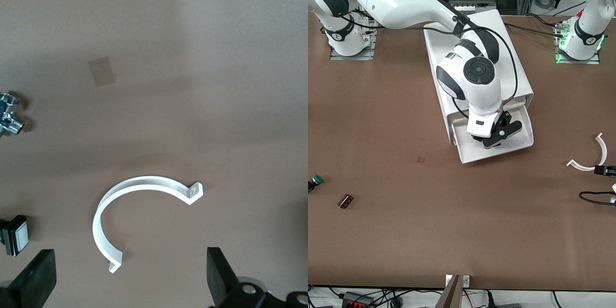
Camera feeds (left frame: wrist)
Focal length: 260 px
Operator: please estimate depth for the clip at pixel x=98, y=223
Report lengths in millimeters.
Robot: About 369 mm
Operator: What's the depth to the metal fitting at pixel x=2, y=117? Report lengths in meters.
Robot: About 0.297 m
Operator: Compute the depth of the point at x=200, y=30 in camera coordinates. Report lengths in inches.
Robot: About 11.0 in
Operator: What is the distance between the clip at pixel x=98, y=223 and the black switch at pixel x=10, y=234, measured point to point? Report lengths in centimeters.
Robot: About 12.3 cm
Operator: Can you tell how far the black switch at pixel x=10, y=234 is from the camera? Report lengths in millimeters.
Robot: About 353 mm
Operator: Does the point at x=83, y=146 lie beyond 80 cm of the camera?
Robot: Nope
